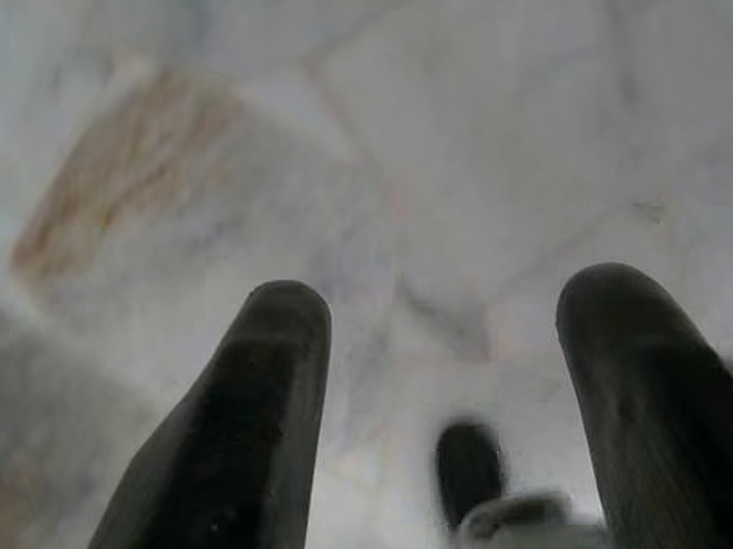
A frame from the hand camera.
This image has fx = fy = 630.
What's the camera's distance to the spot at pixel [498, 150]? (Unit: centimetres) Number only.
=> 63.1
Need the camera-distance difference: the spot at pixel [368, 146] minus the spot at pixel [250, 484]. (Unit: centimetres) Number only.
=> 58.1
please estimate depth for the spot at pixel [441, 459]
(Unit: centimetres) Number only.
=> 62.1
